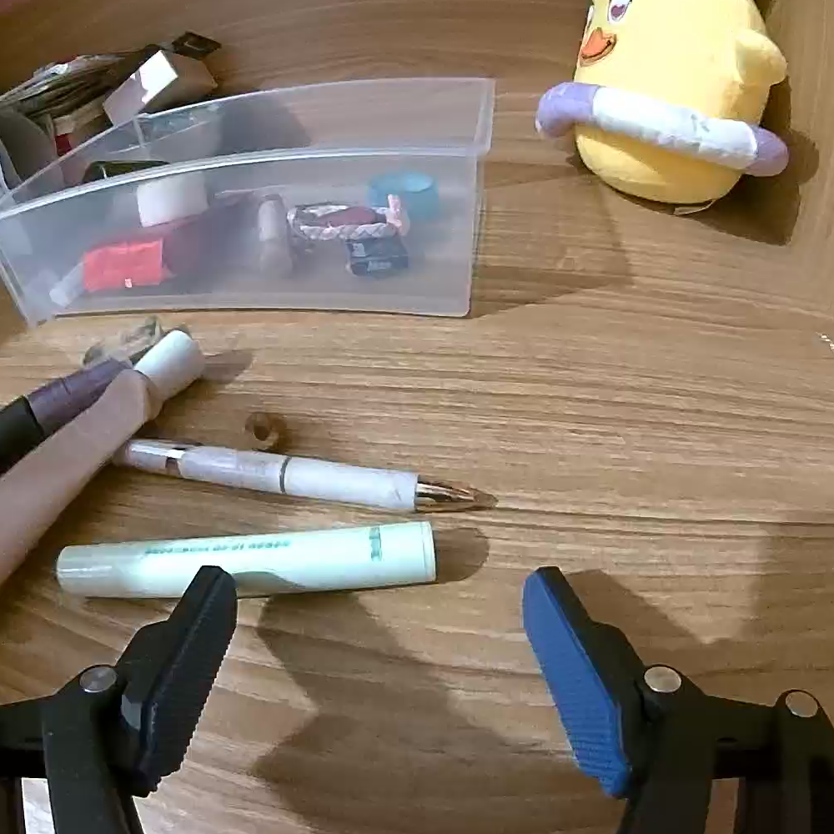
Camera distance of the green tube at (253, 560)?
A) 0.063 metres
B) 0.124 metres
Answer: B) 0.124 metres
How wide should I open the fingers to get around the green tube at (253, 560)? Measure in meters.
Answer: 0.016 metres.
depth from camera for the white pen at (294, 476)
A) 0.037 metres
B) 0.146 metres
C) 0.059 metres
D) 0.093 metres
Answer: B) 0.146 metres
